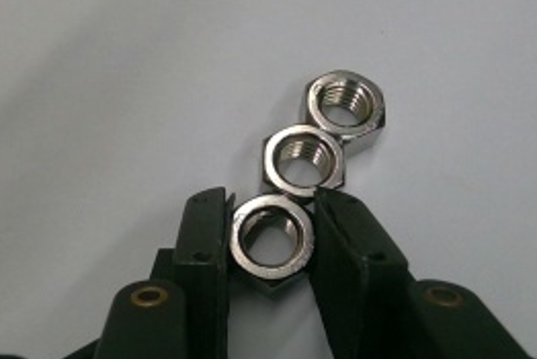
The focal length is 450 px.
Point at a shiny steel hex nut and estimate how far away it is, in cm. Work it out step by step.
Position in the image: (269, 210)
Edges: (271, 195), (271, 292)
Span in pixels = 292 - 195 = 97 px
Physical span ≈ 2.0 cm
Depth = focal length · physical span / span in pixels = 450 · 2.0 / 97 = 9.3 cm
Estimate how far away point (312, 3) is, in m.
0.144
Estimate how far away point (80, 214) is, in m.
0.116
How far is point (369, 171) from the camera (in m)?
0.122
